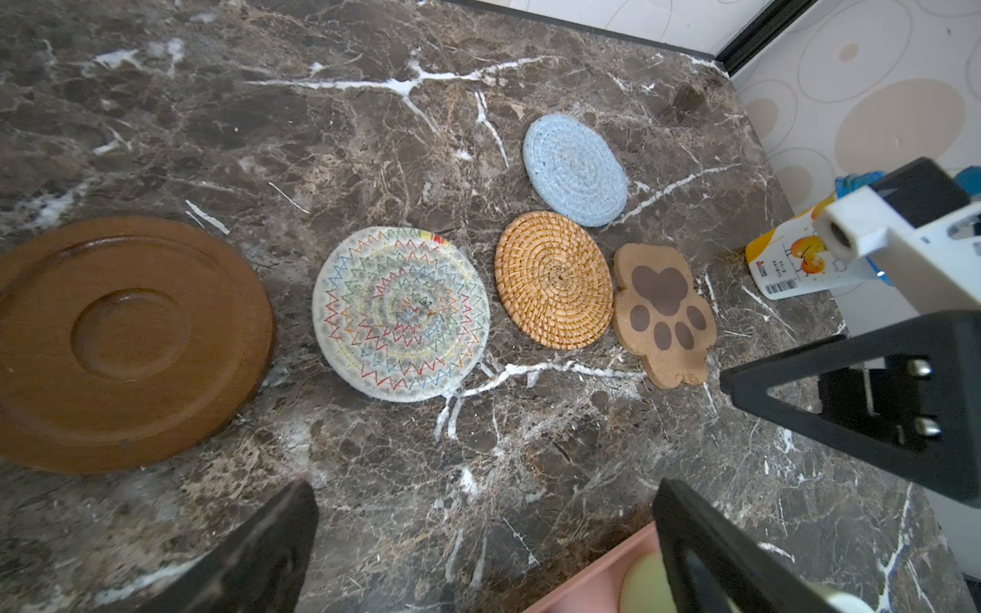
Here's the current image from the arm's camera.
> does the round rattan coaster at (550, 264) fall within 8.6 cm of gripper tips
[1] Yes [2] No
2
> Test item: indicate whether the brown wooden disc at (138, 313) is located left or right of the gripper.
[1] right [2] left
2
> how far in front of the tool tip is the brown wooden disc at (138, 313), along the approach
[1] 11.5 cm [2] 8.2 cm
2
